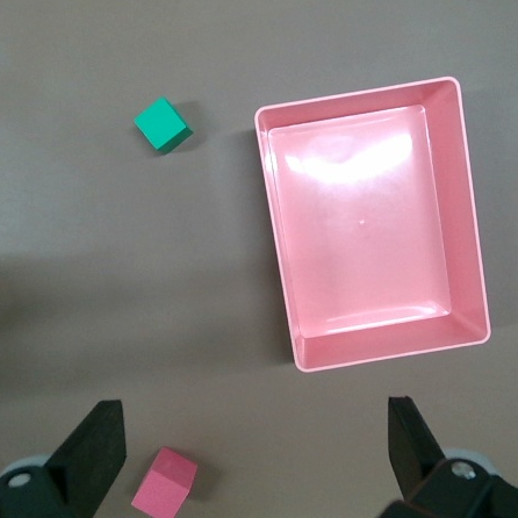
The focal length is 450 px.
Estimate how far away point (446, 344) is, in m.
0.55
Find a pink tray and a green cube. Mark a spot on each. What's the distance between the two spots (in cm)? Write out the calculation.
Pink tray: pixel (367, 168), depth ≈ 61.7 cm
Green cube: pixel (160, 123), depth ≈ 56.5 cm
Difference in the image plane ≈ 27.4 cm
Depth difference = 61.7 − 56.5 = 5.2 cm
Total distance = √(difference in the image plane² + depth difference²) = √(27.4² + 5.2²) = 27.9 cm
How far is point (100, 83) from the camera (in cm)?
60.7
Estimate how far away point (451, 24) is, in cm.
59.9
